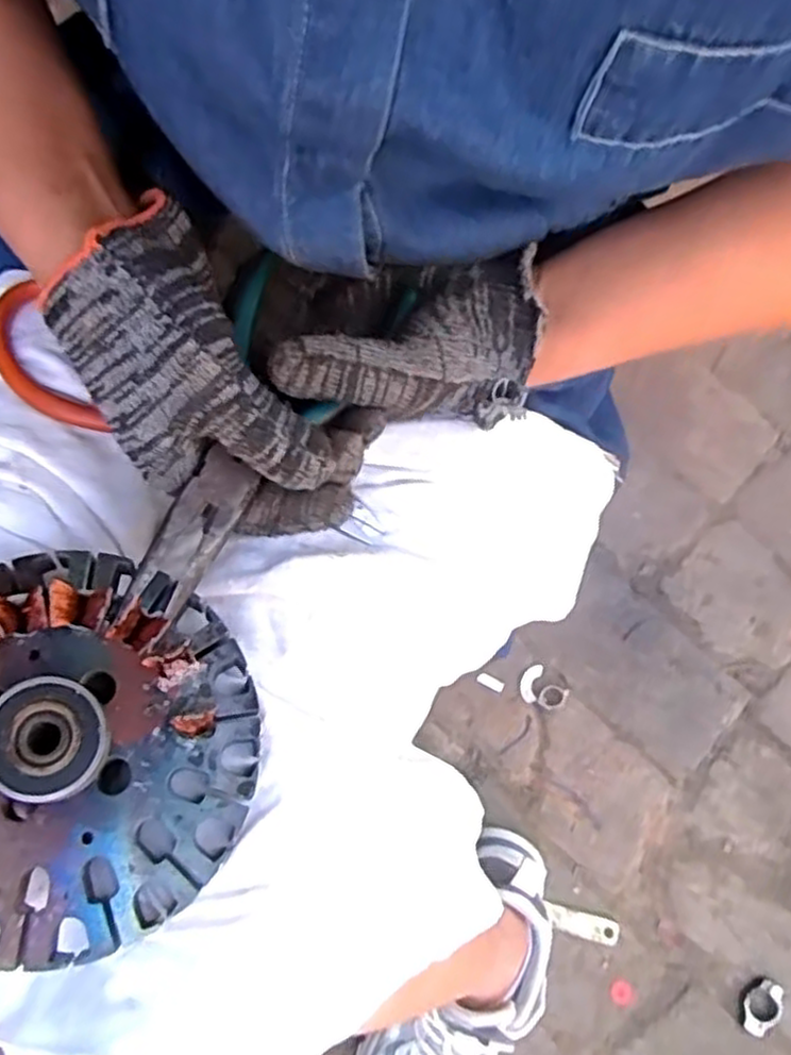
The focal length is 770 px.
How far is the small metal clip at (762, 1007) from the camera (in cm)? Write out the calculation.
Edges: (762, 977), (762, 1038)
Actual span ≈ 5.3 cm
Apparent span = 1038 − 977 = 61 px
Depth = focal length × actual span / apparent span = 770 × 5.3 / 61 = 66.9 cm
